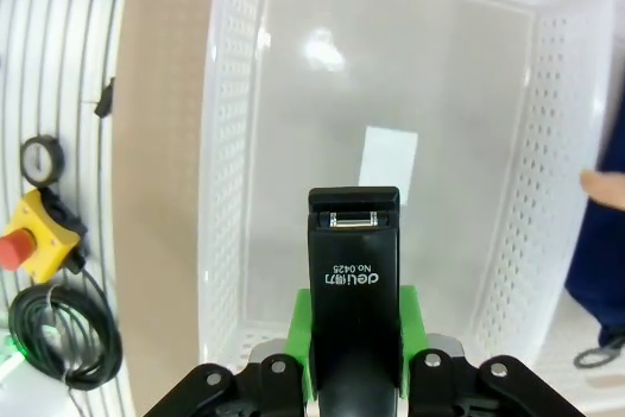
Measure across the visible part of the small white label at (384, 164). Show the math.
True size ~ 3.6 cm
Endpoints: (361, 160), (412, 169)
Size in the image = sqrt((412 - 361)**2 + (169 - 160)**2) = 52 px
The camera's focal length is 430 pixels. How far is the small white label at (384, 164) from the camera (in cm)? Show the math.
Depth = focal length * true size / size in the image = 430 * 3.6 / 52 = 29.8 cm
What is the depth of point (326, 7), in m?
0.263
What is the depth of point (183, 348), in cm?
32.8
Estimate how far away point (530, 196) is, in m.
0.274
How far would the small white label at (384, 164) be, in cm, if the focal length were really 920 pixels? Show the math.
Depth = focal length * true size / size in the image = 920 * 3.6 / 52 = 63.7 cm
